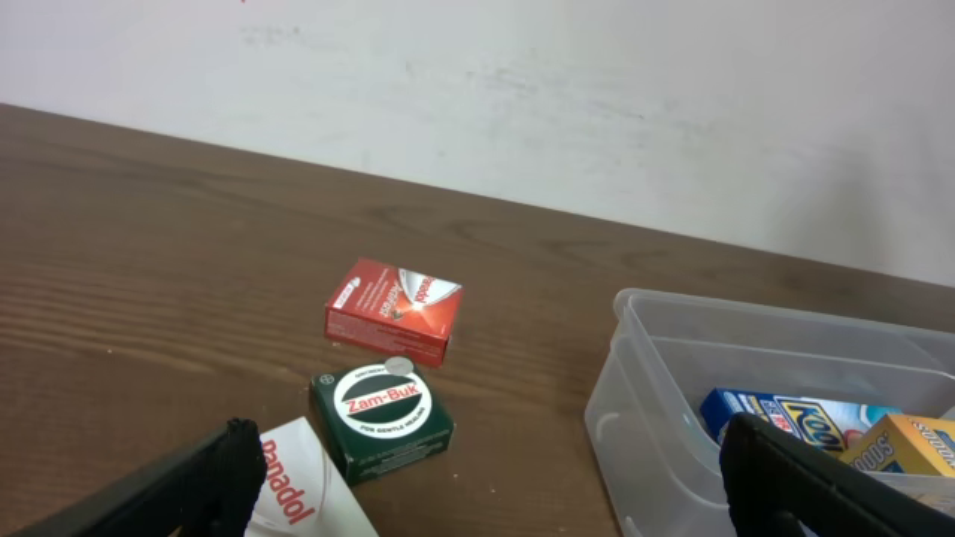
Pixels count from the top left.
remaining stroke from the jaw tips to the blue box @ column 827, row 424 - 18.7 centimeters
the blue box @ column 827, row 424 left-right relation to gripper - Right
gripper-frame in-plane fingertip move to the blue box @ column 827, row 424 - Right: 24.6 centimeters, down: 17.6 centimeters
